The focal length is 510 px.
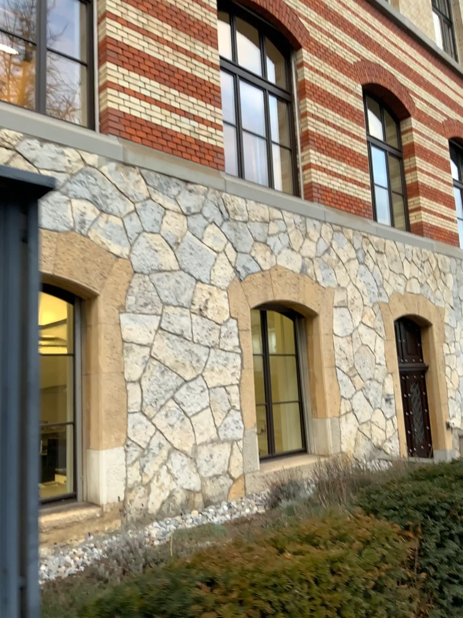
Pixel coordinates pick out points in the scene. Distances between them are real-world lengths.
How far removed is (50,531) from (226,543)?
9.80ft

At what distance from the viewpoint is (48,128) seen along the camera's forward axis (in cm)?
461

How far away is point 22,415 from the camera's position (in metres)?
1.31

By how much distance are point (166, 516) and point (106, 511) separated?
0.54 meters

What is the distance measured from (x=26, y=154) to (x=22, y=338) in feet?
11.5

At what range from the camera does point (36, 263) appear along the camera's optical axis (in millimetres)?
1396

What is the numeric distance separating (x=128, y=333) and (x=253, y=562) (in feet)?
11.2

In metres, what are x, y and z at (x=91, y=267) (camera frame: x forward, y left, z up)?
(4.66, 1.26, 0.31)

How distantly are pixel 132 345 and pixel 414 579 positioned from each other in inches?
131

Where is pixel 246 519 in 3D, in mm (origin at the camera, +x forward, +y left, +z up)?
(2834, -86, -1195)

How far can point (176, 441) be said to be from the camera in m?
4.96

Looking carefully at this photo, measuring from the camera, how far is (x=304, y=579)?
1.57m

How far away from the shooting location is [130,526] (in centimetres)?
448

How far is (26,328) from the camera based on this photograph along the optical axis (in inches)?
52.8

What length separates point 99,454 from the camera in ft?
15.1

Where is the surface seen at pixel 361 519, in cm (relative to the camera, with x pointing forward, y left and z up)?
(206, -53, -87)

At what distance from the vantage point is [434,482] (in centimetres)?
242
